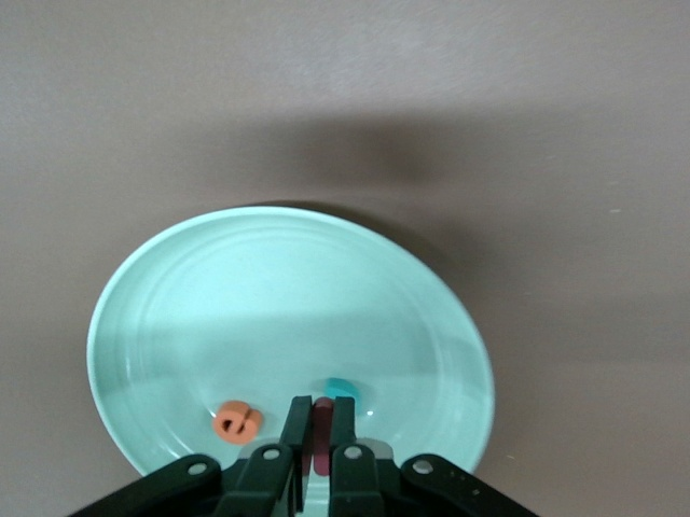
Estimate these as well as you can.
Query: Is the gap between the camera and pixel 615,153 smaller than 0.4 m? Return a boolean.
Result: true
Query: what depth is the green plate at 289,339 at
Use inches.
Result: roughly 8.3 in
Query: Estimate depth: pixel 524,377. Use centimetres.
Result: roughly 21.5 cm
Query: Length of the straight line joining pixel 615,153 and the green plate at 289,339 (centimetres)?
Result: roughly 16.9 cm
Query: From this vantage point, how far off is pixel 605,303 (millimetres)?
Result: roughly 197 mm
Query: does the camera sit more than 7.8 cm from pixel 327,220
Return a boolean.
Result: true
